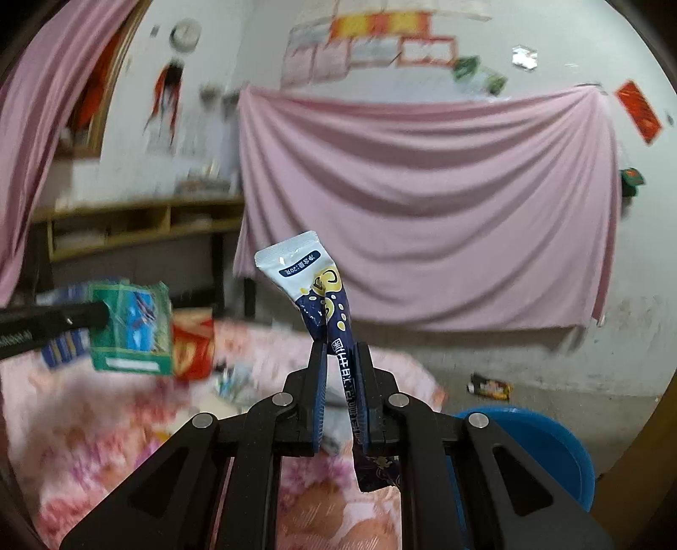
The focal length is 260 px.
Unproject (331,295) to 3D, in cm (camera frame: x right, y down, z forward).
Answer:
(-0.2, 0.6, 12.6)

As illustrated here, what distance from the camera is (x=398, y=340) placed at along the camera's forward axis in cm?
119.1

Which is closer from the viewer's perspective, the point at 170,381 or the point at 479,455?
the point at 479,455

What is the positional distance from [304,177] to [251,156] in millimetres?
311

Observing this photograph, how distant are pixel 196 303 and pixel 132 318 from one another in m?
1.44

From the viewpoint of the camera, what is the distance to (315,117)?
3.350 feet

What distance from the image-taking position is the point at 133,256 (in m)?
1.00

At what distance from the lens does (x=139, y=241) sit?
0.76m

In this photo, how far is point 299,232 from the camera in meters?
1.14

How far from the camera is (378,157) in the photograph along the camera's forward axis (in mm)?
984

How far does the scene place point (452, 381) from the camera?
103.4 centimetres

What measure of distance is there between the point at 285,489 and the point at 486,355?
1156 mm

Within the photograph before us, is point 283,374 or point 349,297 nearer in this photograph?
point 283,374

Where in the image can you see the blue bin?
(545,440)

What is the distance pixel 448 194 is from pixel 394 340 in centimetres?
70.6

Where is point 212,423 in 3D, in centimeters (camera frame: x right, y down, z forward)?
(-3.6, 4.1, 6.1)

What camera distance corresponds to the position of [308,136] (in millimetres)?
1070

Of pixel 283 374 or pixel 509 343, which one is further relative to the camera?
pixel 509 343

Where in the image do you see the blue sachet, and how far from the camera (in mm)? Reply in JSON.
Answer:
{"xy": [326, 305], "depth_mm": 123}
